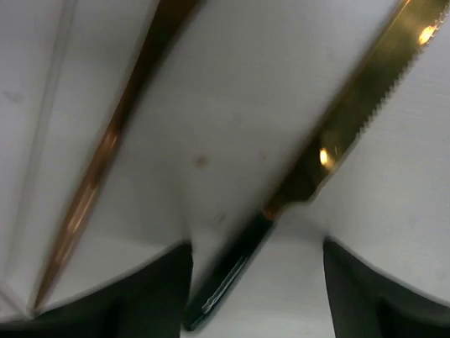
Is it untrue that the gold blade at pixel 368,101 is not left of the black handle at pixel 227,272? no
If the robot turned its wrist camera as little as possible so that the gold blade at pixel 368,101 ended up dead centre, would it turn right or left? right
